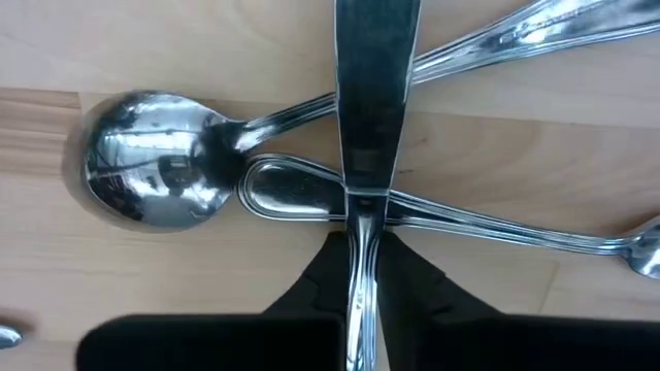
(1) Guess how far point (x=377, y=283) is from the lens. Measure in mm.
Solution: 91
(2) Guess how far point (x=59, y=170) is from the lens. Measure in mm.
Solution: 100
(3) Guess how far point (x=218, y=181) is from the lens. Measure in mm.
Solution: 90
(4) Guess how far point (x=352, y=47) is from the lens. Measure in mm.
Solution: 70
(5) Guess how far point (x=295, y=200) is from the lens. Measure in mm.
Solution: 97
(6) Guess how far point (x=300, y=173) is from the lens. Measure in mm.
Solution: 94
